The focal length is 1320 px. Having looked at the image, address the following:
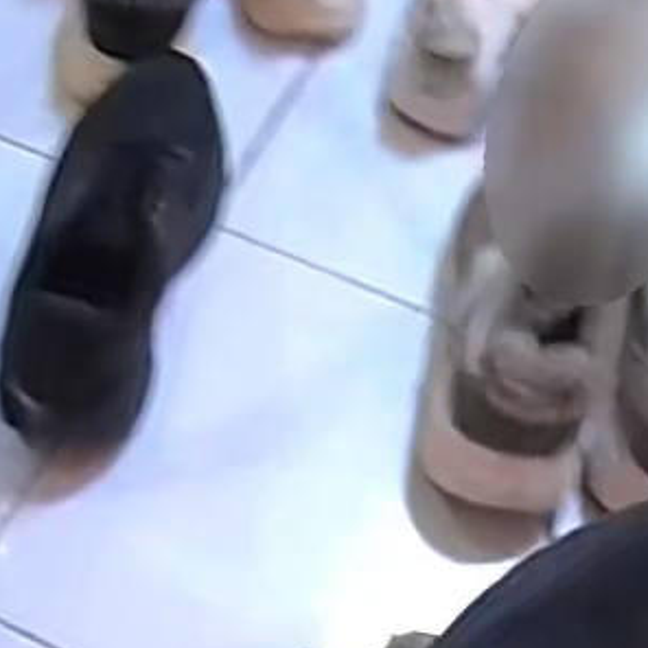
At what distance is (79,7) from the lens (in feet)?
3.07

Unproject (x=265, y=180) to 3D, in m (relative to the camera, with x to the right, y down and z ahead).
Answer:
(-0.040, -0.098, 0.898)

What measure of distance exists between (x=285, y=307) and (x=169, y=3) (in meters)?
0.23

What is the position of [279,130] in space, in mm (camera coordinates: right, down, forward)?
(-32, -136, 926)

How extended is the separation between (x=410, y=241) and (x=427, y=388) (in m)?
0.14

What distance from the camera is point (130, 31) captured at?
2.992 feet

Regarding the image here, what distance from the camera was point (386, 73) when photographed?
3.173 ft

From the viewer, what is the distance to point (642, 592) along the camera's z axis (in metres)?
0.34

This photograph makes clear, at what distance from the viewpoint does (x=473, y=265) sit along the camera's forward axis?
0.81 meters

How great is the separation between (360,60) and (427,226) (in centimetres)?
16.2

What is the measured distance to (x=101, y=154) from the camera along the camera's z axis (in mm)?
800

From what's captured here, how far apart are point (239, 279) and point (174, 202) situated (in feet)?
0.32

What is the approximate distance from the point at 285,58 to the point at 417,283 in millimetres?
220

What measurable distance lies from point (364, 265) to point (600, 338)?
0.566 ft

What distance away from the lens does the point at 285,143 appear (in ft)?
3.02

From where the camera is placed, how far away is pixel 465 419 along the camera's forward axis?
2.349ft

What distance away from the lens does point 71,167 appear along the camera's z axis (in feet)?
2.63

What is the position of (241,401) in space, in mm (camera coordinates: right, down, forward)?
(-50, 47, 802)
